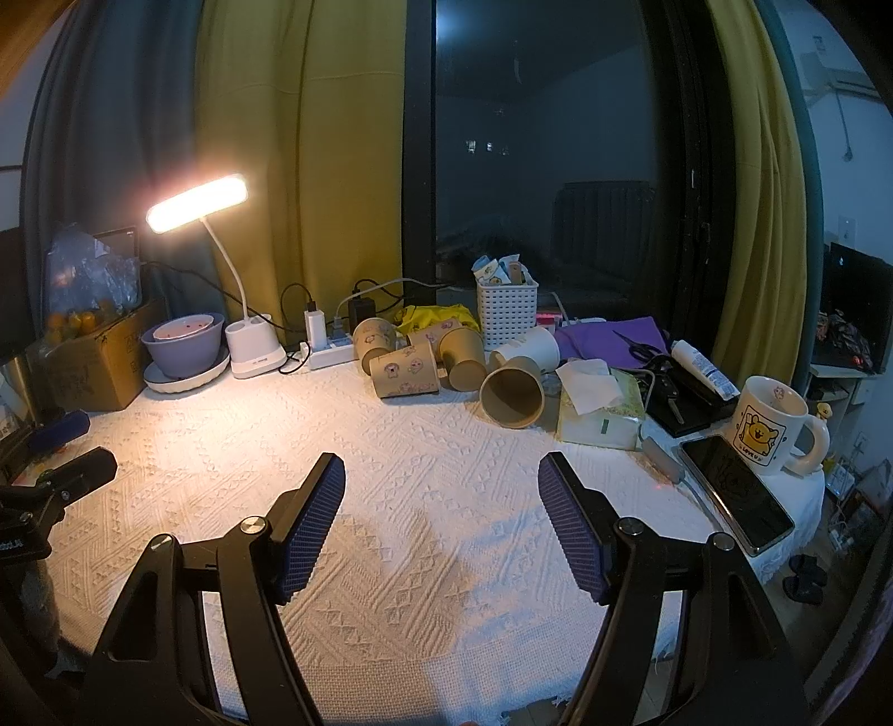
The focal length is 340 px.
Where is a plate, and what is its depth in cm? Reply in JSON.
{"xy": [153, 376], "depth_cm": 44.9}
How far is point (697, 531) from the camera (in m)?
0.214
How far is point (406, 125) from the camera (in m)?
0.530
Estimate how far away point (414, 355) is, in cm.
43.4
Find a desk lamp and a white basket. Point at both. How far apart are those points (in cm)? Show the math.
Desk lamp: at (255, 351), depth: about 54.4 cm
White basket: at (507, 308), depth: about 56.6 cm
Difference across the image: about 44.3 cm
Depth difference = 56.6 - 54.4 = 2.2 cm
Distance = sqrt(difference across the image^2 + depth difference^2) = sqrt(44.3^2 + 2.2^2) = 44.4 cm
